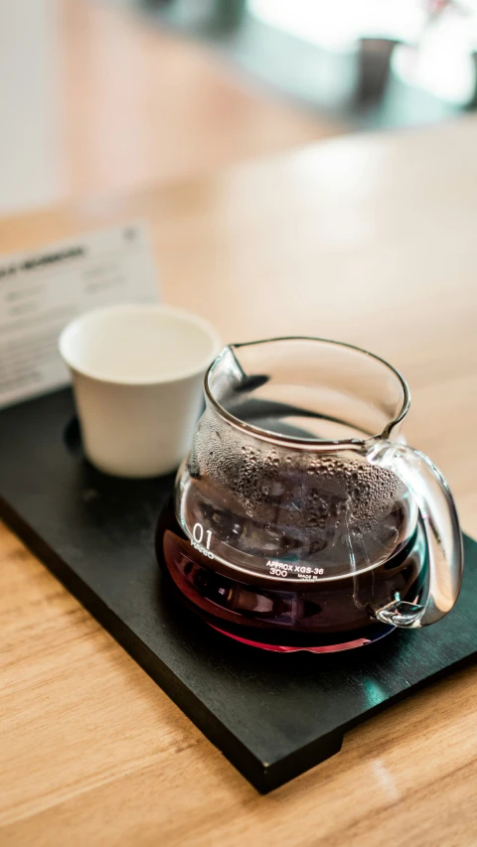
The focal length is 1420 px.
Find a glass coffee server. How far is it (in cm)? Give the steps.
Pixel: (309, 504)
Edges: (258, 344), (354, 644)
Size in the image = √((354 − 258)² + (644 − 344)²) = 315 px
Actual size ≈ 12.8 cm
Distance from the camera = focal length × actual size / size in the image = 1420 × 12.8 / 315 = 57.7 cm
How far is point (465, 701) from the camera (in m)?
0.586
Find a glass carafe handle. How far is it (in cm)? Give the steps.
Pixel: (433, 529)
Edges: (415, 450), (435, 621)
Size in the image = √((435 − 415)² + (621 − 450)²) = 172 px
Actual size ≈ 6.7 cm
Distance from the camera = focal length × actual size / size in the image = 1420 × 6.7 / 172 = 55.3 cm
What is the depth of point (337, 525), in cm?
57.1
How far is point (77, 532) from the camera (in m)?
0.653
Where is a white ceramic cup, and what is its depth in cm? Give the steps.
Pixel: (138, 383)
Edges: (132, 475), (140, 304)
Size in the image = √((140 − 132)² + (475 − 304)²) = 171 px
Actual size ≈ 8.2 cm
Distance from the camera = focal length × actual size / size in the image = 1420 × 8.2 / 171 = 68.1 cm
